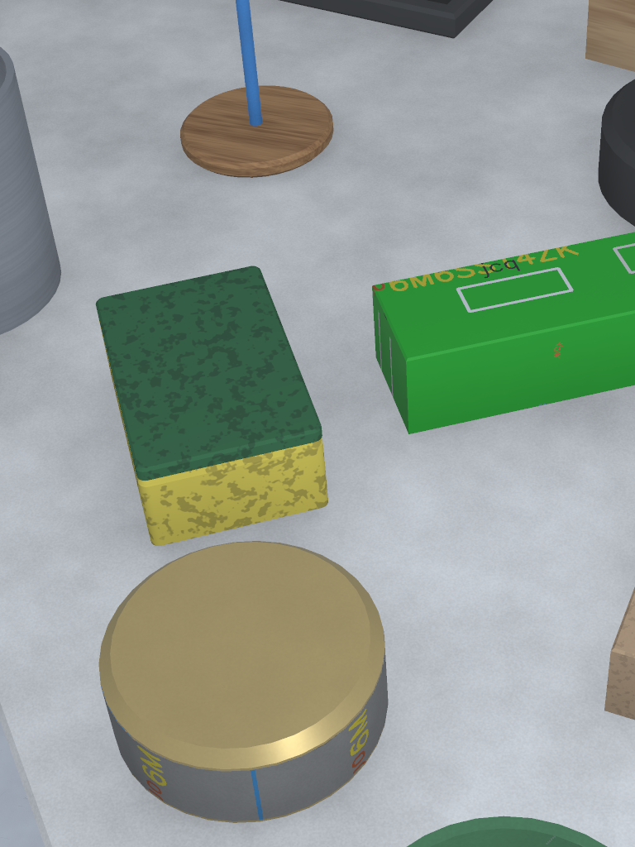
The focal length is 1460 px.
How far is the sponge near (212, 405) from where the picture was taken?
0.501 m

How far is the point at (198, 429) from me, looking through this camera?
0.492 m

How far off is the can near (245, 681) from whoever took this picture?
0.419 m

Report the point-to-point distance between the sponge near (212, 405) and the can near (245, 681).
0.116 m

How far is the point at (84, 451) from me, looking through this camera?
0.546 m

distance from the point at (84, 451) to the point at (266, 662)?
0.154 m

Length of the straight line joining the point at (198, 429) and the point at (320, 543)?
0.058 m

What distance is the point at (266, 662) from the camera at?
0.424 m

